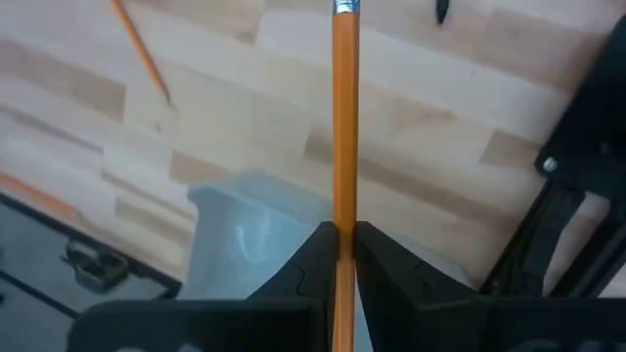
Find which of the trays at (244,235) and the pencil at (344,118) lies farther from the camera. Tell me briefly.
My answer is the trays.
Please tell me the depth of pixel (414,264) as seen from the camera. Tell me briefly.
I'd say 0.073 meters.
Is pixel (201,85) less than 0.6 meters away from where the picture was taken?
Yes
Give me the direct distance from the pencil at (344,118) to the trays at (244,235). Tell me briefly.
About 0.308 meters apart.
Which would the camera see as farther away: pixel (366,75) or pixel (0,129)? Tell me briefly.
Pixel (0,129) is further.
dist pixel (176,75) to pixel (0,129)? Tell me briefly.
That's roughly 0.310 meters.
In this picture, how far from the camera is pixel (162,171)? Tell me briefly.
Its depth is about 0.384 meters.
